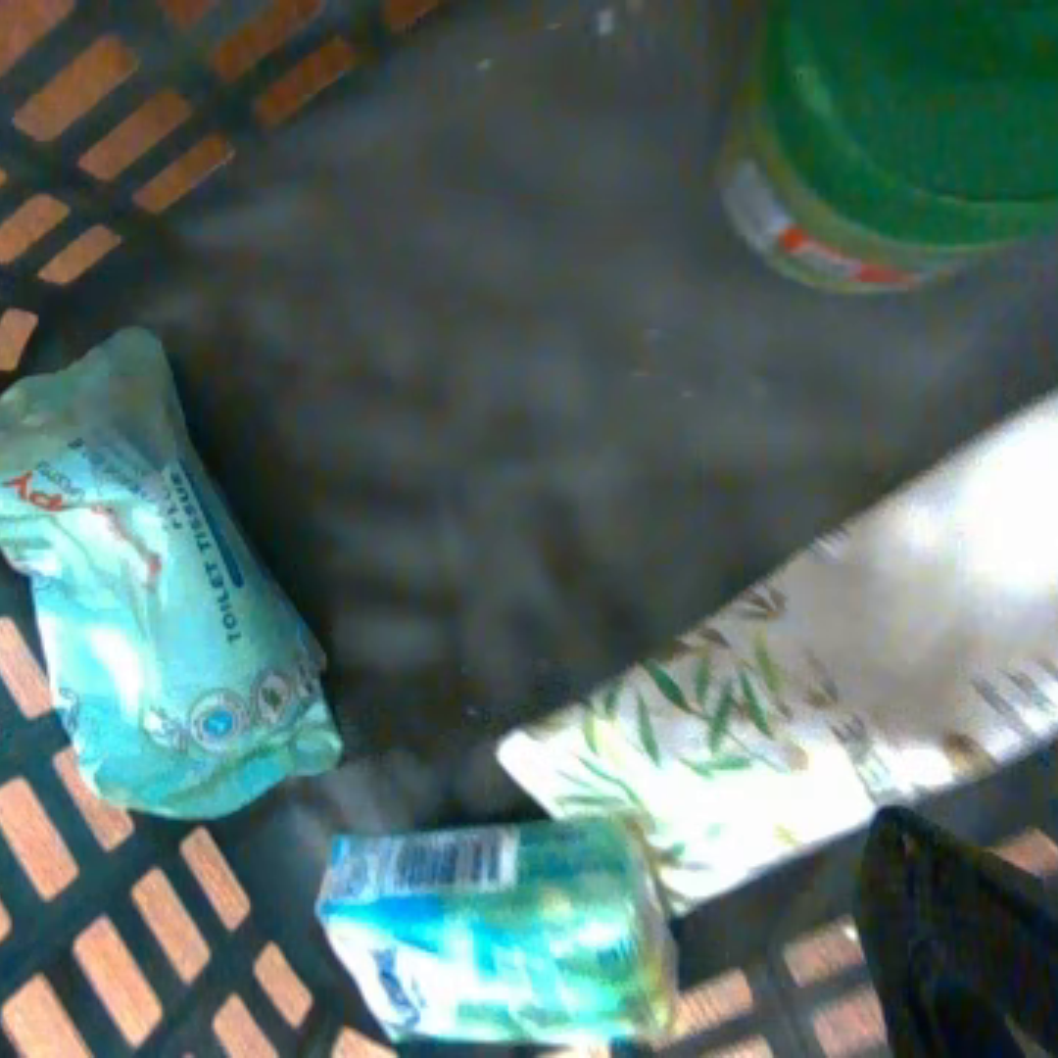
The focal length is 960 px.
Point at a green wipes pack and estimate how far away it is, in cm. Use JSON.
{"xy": [60, 474], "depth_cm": 21.3}
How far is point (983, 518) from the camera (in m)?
0.201
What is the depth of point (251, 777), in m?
0.234
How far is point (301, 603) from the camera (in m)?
0.258
